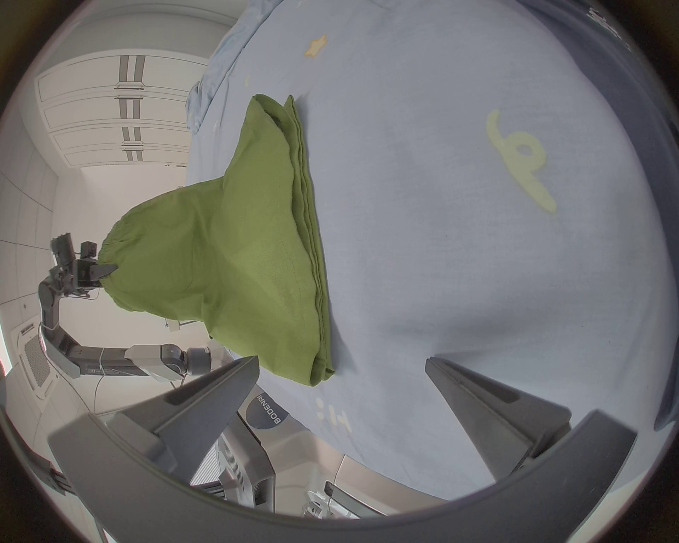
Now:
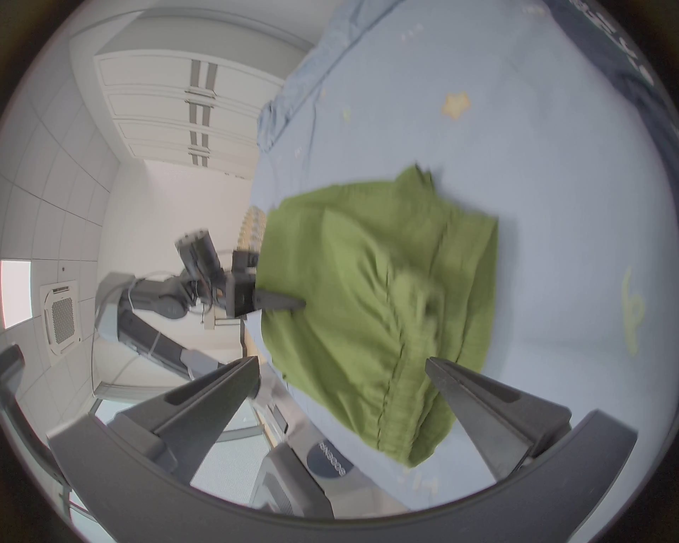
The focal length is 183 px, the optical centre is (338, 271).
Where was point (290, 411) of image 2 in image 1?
hidden
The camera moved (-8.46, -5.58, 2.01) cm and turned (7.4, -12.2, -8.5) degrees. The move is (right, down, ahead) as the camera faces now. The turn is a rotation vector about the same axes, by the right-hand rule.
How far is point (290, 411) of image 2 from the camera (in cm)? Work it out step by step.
In image 1: hidden, so can't triangulate
Estimated depth ≈ 34.2 cm
